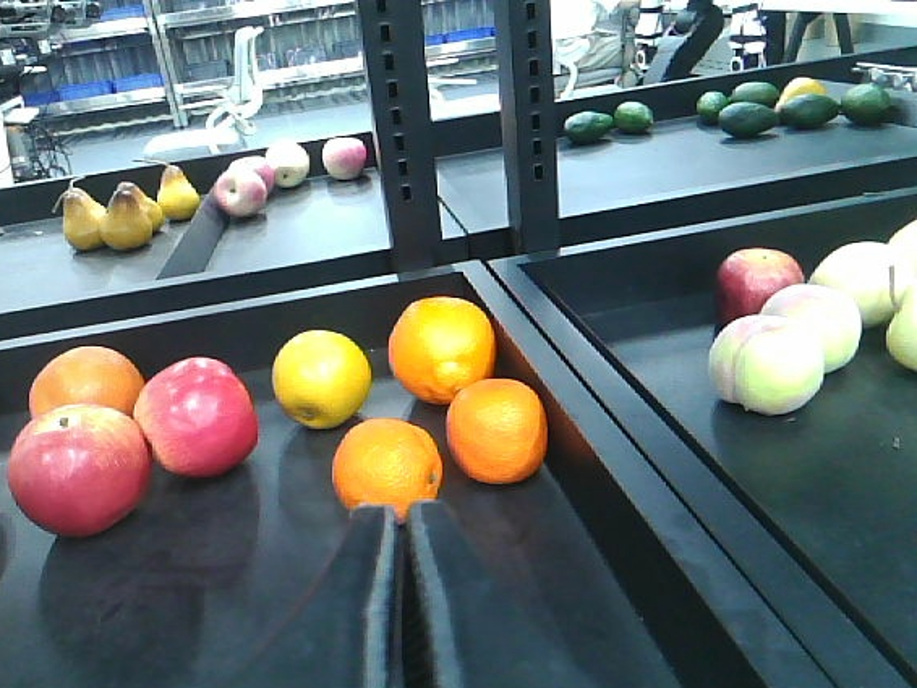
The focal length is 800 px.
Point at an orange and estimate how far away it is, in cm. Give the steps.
Position in the image: (386, 468)
Edges: (336, 454), (441, 481)
Apparent span = √((441 − 336)² + (481 − 454)²) = 108 px
True span ≈ 7.4 cm
Distance = focal length × true span ÷ apparent span = 800 × 7.4 ÷ 108 = 54.8 cm
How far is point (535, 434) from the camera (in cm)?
56.0
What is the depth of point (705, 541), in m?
0.406
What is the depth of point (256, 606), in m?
0.504
